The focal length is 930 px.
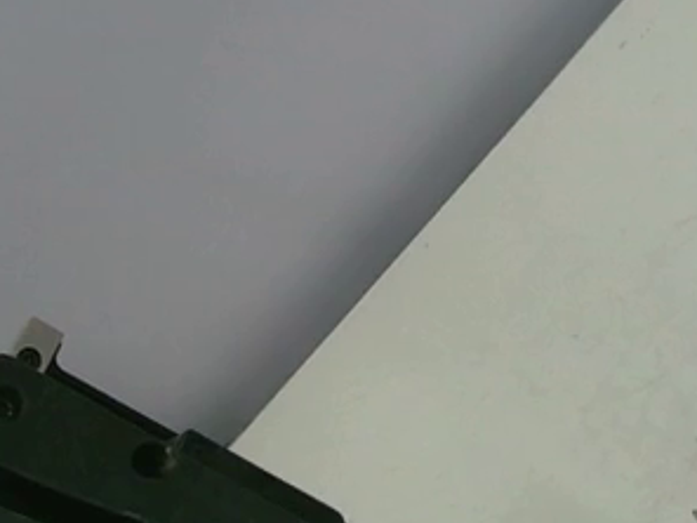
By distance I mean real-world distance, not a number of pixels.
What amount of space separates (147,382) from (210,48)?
275 millimetres

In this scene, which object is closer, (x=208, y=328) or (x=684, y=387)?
(x=684, y=387)

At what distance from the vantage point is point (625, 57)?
63.4 centimetres

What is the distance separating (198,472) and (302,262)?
24.02 inches

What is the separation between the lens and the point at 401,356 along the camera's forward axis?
650 mm

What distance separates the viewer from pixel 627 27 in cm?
64.5

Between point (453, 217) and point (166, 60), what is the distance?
0.23 metres

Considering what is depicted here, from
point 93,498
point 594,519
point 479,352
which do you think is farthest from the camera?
point 479,352

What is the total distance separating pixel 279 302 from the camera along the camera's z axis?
77.1 centimetres

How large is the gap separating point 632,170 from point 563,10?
0.19 m

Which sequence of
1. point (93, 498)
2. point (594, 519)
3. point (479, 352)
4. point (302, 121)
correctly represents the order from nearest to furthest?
point (93, 498) → point (594, 519) → point (479, 352) → point (302, 121)

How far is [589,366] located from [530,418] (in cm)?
4.7

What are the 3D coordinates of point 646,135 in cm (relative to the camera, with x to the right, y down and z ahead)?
(18.7, -8.0, 60.1)

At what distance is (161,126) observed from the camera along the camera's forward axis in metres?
0.66

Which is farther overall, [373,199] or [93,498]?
[373,199]

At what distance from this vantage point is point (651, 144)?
59.6cm

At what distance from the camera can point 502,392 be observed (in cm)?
58.9

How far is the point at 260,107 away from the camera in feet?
2.28

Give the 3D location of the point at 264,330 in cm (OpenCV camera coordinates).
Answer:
(-7.1, 5.8, 77.6)

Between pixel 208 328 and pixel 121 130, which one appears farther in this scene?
pixel 208 328

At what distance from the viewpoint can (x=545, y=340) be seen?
1.919ft

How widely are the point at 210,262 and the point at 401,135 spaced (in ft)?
0.61

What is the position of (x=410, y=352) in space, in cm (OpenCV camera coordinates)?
(4.2, 6.2, 64.5)
